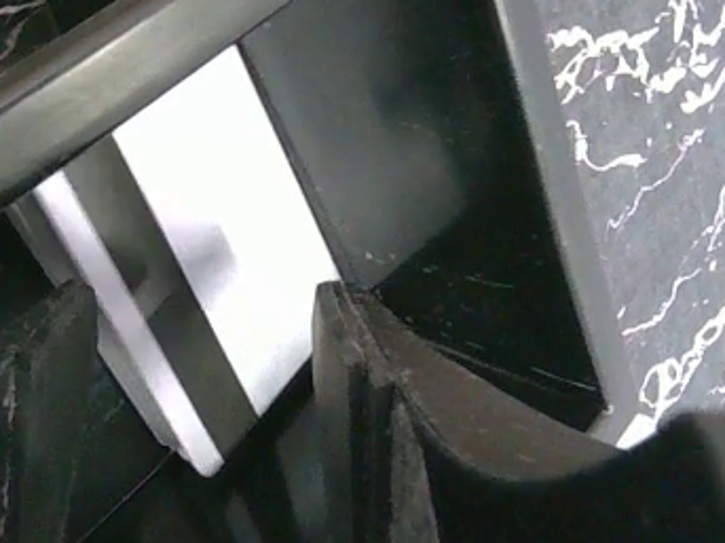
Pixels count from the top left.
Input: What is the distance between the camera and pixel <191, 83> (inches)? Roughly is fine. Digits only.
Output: 6
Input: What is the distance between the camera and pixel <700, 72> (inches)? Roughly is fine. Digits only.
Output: 13
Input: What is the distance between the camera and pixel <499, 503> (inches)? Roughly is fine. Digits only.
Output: 2
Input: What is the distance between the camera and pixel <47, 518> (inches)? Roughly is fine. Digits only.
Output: 4
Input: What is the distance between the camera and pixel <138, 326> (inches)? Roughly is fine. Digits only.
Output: 6
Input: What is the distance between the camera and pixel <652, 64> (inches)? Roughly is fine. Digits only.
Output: 12
